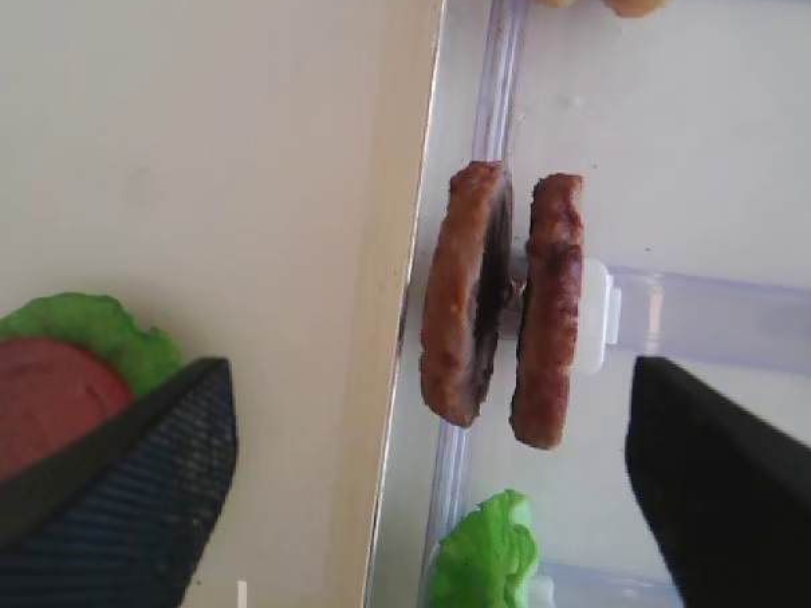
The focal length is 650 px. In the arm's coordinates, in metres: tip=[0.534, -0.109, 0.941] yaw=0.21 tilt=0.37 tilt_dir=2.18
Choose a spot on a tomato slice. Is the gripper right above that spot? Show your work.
Tomato slice: at (60, 393)
Going straight down, the gripper lands at: (462, 347)
Offset right in the picture: about -0.168 m
Offset up in the picture: about -0.033 m
Picture right, in the arm's axes = (cos(yaw), sin(yaw)) = (cos(0.21), sin(0.21)) = (0.978, 0.208)
Picture up, in the arm's axes = (-sin(yaw), cos(yaw)) = (-0.208, 0.978)
Move = offset right * picture right + offset up * picture up = -0.168 * (0.978, 0.208) + (-0.033) * (-0.208, 0.978) = (-0.157, -0.067) m
Target = tip + move = (0.534, -0.109) + (-0.157, -0.067) = (0.377, -0.176) m
Length of the move = sqrt((-0.157)^2 + (-0.067)^2) = 0.171 m
Lined up (within 0.02 m)? 0.171 >= 0.02, so no
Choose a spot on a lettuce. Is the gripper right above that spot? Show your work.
Lettuce: at (487, 564)
Going straight down, the gripper lands at: (462, 347)
Offset right in the picture: about 0.003 m
Offset up in the picture: about -0.098 m
Picture right, in the arm's axes = (cos(yaw), sin(yaw)) = (cos(0.21), sin(0.21)) = (0.978, 0.208)
Picture up, in the arm's axes = (-sin(yaw), cos(yaw)) = (-0.208, 0.978)
Move = offset right * picture right + offset up * picture up = 0.003 * (0.978, 0.208) + (-0.098) * (-0.208, 0.978) = (0.023, -0.095) m
Target = tip + move = (0.534, -0.109) + (0.023, -0.095) = (0.557, -0.204) m
Length of the move = sqrt(0.023^2 + (-0.095)^2) = 0.098 m
Lined up (within 0.02 m)? 0.098 >= 0.02, so no
